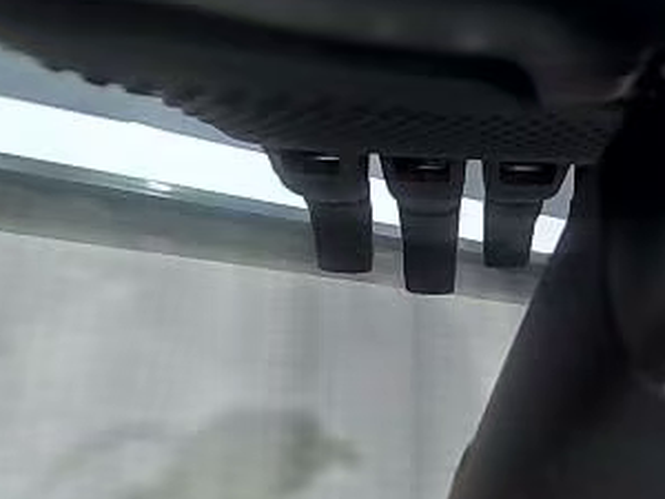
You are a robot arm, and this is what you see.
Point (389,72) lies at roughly 6.2 cm from the camera.
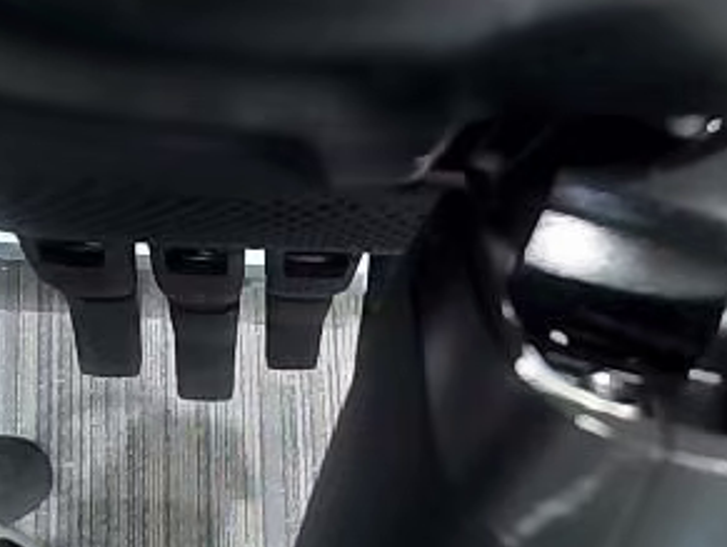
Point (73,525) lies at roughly 51.3 cm from the camera.
